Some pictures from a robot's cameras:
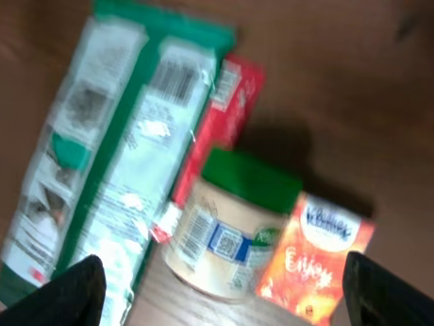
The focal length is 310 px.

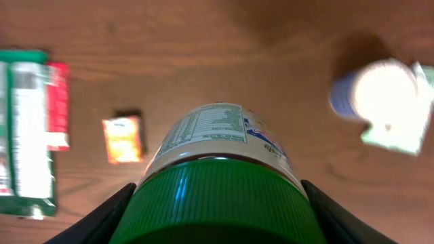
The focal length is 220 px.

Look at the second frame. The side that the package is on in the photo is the left.
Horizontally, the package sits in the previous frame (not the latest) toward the right.
